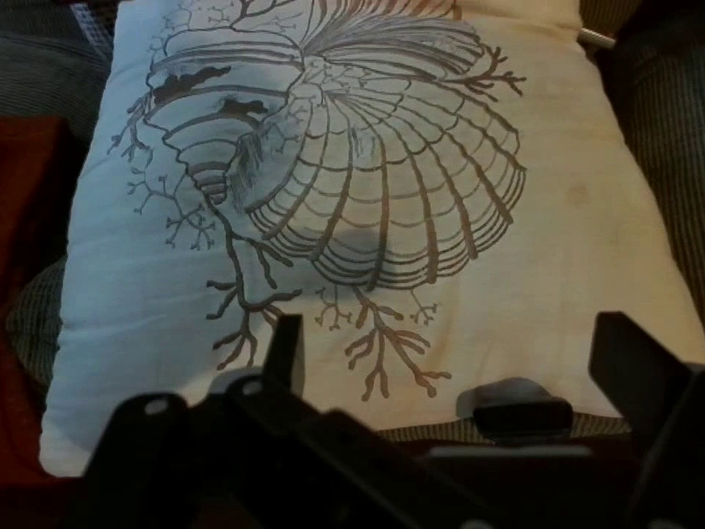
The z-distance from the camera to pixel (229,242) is 32 centimetres.
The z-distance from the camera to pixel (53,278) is 44 centimetres.
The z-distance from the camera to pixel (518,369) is 31 centimetres.
